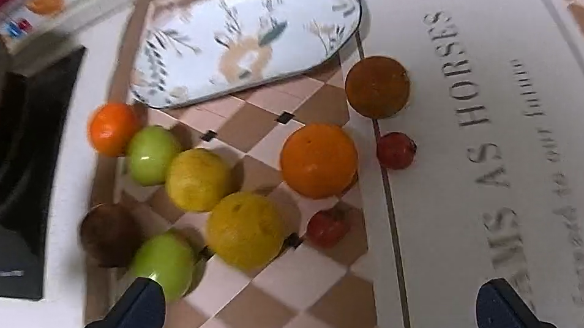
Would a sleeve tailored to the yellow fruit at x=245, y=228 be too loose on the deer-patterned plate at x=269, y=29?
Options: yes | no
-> no
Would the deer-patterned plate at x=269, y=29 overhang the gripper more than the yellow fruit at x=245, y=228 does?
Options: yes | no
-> yes
